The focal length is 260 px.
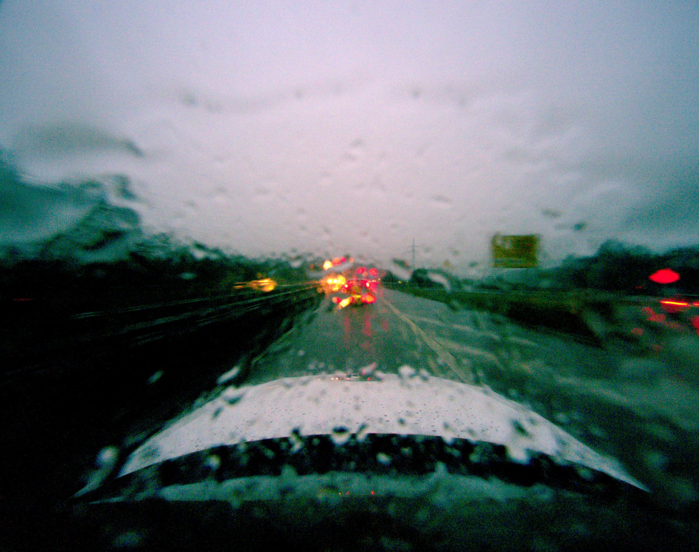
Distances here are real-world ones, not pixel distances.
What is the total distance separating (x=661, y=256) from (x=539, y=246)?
7816mm

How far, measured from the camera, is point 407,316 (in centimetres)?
981

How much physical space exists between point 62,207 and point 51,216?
1060 mm

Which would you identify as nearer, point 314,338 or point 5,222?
point 314,338

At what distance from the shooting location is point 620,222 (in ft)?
22.5

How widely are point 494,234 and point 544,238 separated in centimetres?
248

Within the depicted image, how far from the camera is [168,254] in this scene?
76.9 ft

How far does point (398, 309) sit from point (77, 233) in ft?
98.8

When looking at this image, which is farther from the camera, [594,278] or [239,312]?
[594,278]

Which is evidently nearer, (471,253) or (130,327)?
(130,327)

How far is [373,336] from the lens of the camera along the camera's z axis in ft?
22.0

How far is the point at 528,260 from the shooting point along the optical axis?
14.0 metres

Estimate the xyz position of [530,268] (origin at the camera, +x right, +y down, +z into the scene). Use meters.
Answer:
(9.46, -0.29, 14.05)

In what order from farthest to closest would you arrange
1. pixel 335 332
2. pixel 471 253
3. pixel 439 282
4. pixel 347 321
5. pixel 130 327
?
pixel 439 282 > pixel 471 253 > pixel 347 321 > pixel 335 332 > pixel 130 327

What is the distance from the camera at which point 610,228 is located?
7009 millimetres

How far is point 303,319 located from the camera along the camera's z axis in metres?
9.56

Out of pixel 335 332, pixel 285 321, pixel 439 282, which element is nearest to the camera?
pixel 335 332

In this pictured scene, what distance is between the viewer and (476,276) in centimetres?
1469

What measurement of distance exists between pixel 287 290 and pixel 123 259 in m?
16.3

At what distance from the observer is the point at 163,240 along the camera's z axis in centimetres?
2350

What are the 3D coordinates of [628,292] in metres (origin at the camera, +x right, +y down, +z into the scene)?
(7.18, 0.48, 6.84)

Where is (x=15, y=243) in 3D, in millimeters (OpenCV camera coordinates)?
(-23242, -2068, 17918)

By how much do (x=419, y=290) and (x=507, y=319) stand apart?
23.9 m
